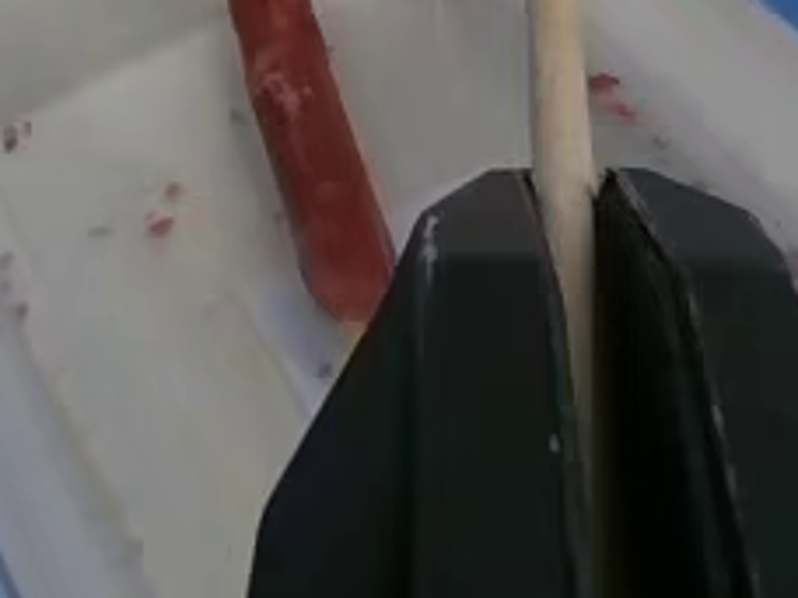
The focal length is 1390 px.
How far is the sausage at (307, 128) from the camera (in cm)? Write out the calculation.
Physical size ~ 1.6 cm
Endpoints: (262, 143), (349, 116)
Size in the image = sqrt((349 - 262)**2 + (143 - 116)**2) = 91 px
Distance = focal length * physical size / size in the image = 1390 * 1.6 / 91 = 24.4 cm
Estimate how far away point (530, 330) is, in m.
0.072
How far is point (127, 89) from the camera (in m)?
0.280
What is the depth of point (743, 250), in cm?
7.7
